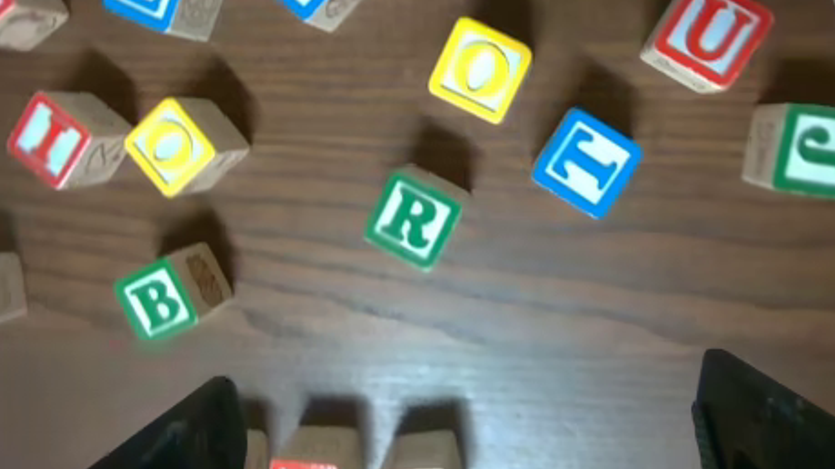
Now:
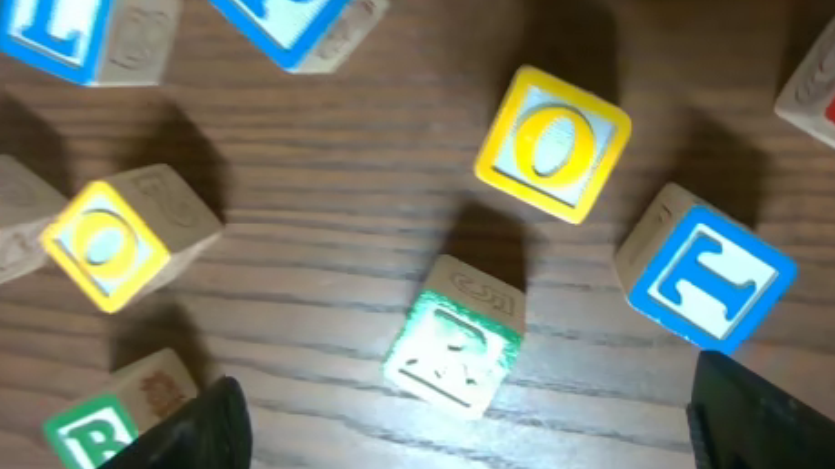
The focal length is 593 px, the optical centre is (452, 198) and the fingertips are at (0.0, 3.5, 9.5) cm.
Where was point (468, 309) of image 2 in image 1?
[425, 188]
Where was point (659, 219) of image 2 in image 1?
[558, 127]
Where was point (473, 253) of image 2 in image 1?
[432, 164]
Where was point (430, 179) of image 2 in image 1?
[401, 109]
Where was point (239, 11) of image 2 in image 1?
out of view
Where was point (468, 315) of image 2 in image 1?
[425, 191]
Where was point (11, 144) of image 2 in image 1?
[95, 86]
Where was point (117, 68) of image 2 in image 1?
[184, 23]
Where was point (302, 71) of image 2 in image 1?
[313, 25]
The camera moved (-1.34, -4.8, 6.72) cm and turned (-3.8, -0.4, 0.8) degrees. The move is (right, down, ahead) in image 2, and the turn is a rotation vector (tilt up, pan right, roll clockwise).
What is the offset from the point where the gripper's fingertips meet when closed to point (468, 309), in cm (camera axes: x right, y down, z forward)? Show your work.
Same point in image 1: (425, 188)
Lens distortion: small
With the camera's turn undone = (425, 188) rotated by (3.8, 0.4, -0.8) degrees = (429, 149)
Disparity in y = 149 - 309 = -160 px
Pixels from centre = 149 - 198 = -49 px
Depth = (focal length · move down - pixels from centre · move ahead) / disparity = (593 · (-4.8) - (-49) · 6.72) / (-160) = (-2846.4 - (-329.28)) / (-160) = -2517.12 / (-160) = 15.7 cm
Right of the camera = (x - centre x) · depth / focal length = (468 - 452) · 15.7 / 593 = 0.4 cm
Down from the camera = (y - centre y) · depth / focal length = (309 - 198) · 15.7 / 593 = 2.9 cm
From the fingertips = (right, down, depth) - fingertips = (0.4, 2.9, 15.7) - (0.0, 3.5, 9.5) = (0.4, -0.6, 6.2) cm
If I closed now, would that point be between the fingertips? no
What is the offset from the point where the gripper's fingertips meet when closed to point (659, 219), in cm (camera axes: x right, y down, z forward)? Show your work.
Same point in image 1: (558, 127)
Lens distortion: small
With the camera's turn undone = (558, 127) rotated by (3.8, 0.4, -0.8) degrees = (562, 85)
Disparity in y = 85 - 219 = -134 px
Pixels from centre = 85 - 198 = -113 px
Depth = (focal length · move down - pixels from centre · move ahead) / disparity = (593 · (-4.8) - (-113) · 6.72) / (-134) = (-2846.4 - (-759.36)) / (-134) = -2087.04 / (-134) = 15.6 cm
Right of the camera = (x - centre x) · depth / focal length = (659 - 452) · 15.6 / 593 = 5.4 cm
Down from the camera = (y - centre y) · depth / focal length = (219 - 198) · 15.6 / 593 = 0.6 cm
From the fingertips = (right, down, depth) - fingertips = (5.4, 0.6, 15.6) - (0.0, 3.5, 9.5) = (5.4, -2.9, 6.1) cm
If I closed now, would that point be between the fingertips? no
